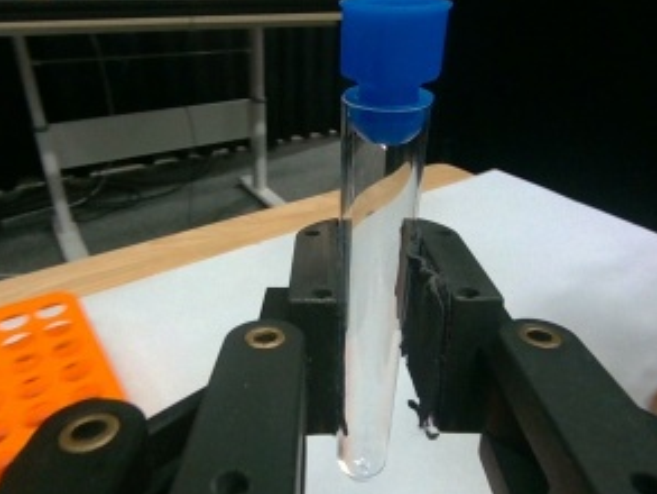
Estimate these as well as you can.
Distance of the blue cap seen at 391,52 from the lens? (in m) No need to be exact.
0.06
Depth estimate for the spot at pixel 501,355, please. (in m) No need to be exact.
0.07
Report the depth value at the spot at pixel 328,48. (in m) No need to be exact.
2.45
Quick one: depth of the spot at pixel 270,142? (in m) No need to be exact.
2.49
